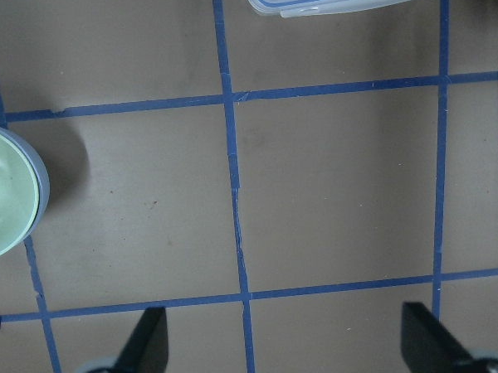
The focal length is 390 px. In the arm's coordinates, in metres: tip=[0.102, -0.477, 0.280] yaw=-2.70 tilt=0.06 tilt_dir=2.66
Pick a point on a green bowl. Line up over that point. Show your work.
Green bowl: at (12, 191)
Spot straight below the gripper: (255, 185)
Offset right in the picture ~ -0.268 m
Offset up in the picture ~ 0.003 m
Picture right, in the arm's axes = (cos(yaw), sin(yaw)) = (cos(-2.70), sin(-2.70)) = (-0.904, -0.427)
Picture up, in the arm's axes = (-sin(yaw), cos(yaw)) = (0.427, -0.904)
Move = offset right * picture right + offset up * picture up = -0.268 * (-0.904, -0.427) + 0.003 * (0.427, -0.904) = (0.244, 0.112) m
Goal = tip + move = (0.102, -0.477) + (0.244, 0.112) = (0.346, -0.365) m
Distance to move = sqrt(0.244**2 + 0.112**2) = 0.268 m
Lined up before the move (within 0.02 m)? 0.268 >= 0.02, so no
